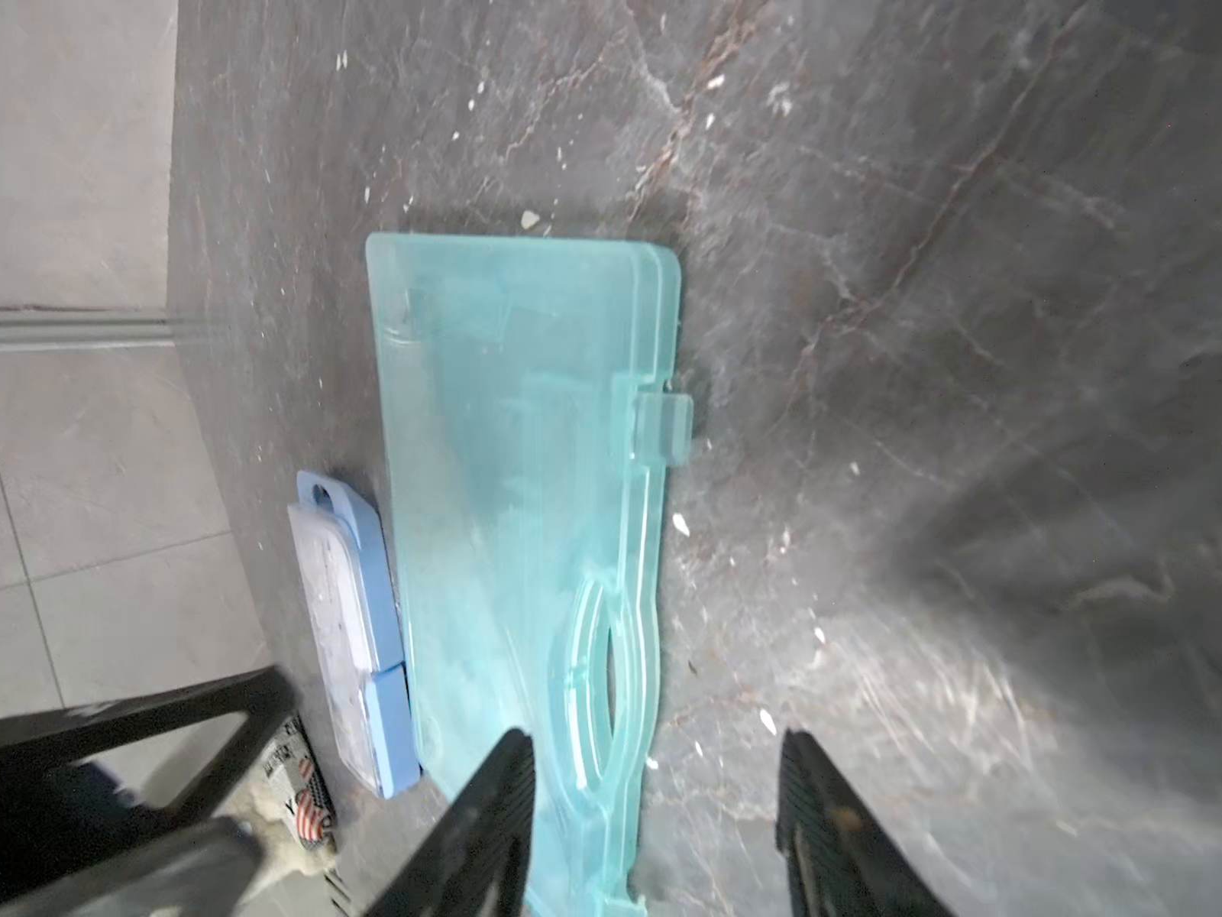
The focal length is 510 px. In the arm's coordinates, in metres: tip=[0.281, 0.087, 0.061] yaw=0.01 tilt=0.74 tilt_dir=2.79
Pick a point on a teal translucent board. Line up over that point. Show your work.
Teal translucent board: pixel (524, 332)
Spot straight below the gripper: (796, 634)
Offset right in the picture ≈ -0.101 m
Offset up in the picture ≈ 0.071 m
Picture right, in the arm's axes = (cos(yaw), sin(yaw)) = (cos(0.01), sin(0.01)) = (1.000, 0.010)
Picture up, in the arm's axes = (-sin(yaw), cos(yaw)) = (-0.010, 1.000)
Move = offset right × picture right + offset up × picture up = -0.101 × (1.000, 0.010) + 0.071 × (-0.010, 1.000) = (-0.102, 0.070) m
New position = tip + move = (0.281, 0.087) + (-0.102, 0.070) = (0.179, 0.157) m
Distance to move = √((-0.102)² + 0.070²) = 0.124 m
Lined up already (within 0.02 m)? 0.124 ≥ 0.02, so no
